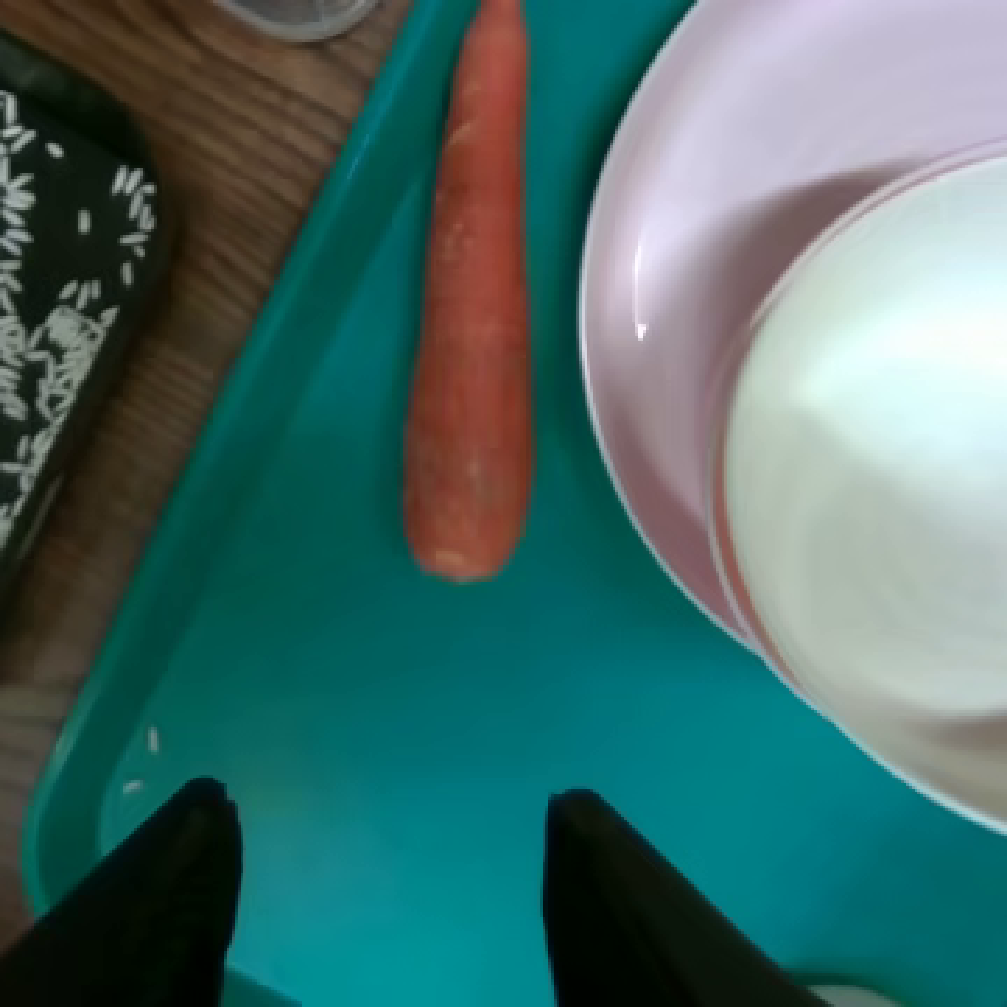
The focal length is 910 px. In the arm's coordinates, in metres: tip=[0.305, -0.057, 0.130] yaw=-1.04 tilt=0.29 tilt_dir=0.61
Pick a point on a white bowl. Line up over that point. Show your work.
White bowl: at (1002, 446)
Where the gripper would land: (404, 552)
Gap right in the image ≈ 0.130 m
Gap up in the image ≈ 0.030 m
Image right, in the arm's axes = (cos(yaw), sin(yaw)) = (cos(-1.04), sin(-1.04)) = (0.506, -0.862)
Image up, in the arm's axes = (-sin(yaw), cos(yaw)) = (0.862, 0.506)
Move = gap right × image right + gap up × image up = 0.130 × (0.506, -0.862) + 0.030 × (0.862, 0.506) = (0.092, -0.097) m
Goal = tip + move = (0.305, -0.057) + (0.092, -0.097) = (0.397, -0.154) m
Distance to move = √(0.092² + (-0.097)²) = 0.134 m
Lined up before the move (within 0.02 m)? 0.134 ≥ 0.02, so no
